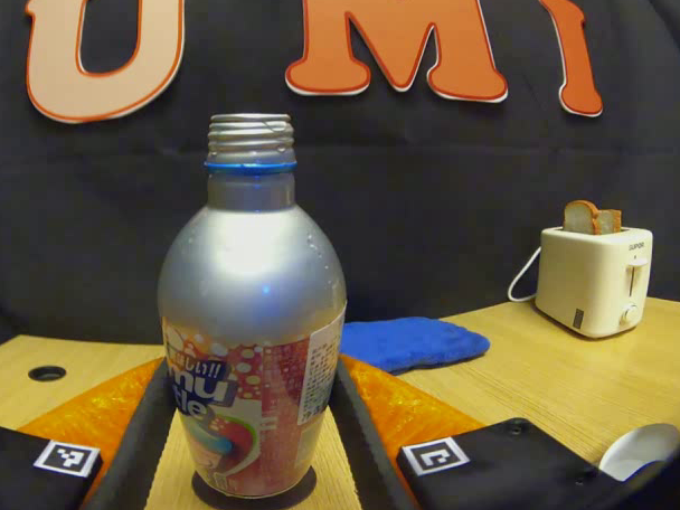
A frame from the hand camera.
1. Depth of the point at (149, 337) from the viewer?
45.4 cm from the camera.
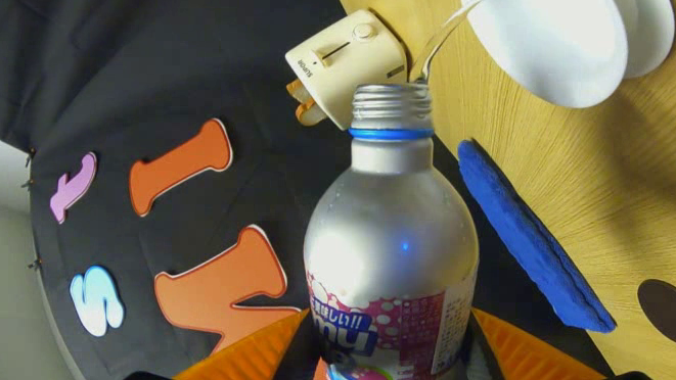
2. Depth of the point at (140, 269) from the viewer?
66.7 cm from the camera.
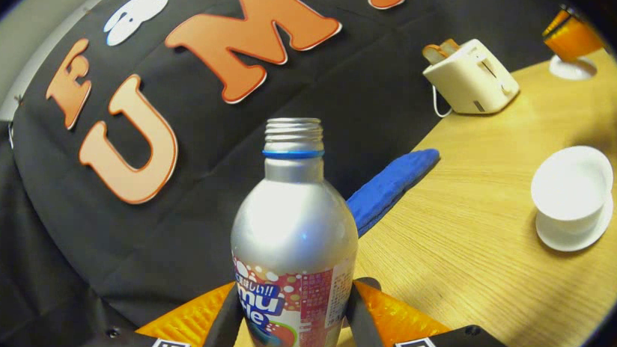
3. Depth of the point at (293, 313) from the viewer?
9.1 cm from the camera.
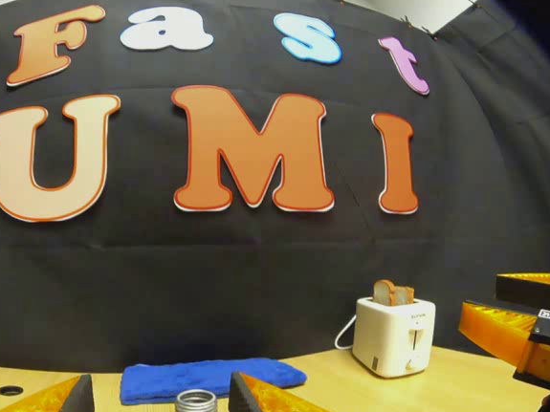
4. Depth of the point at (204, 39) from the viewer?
67.2 cm from the camera.
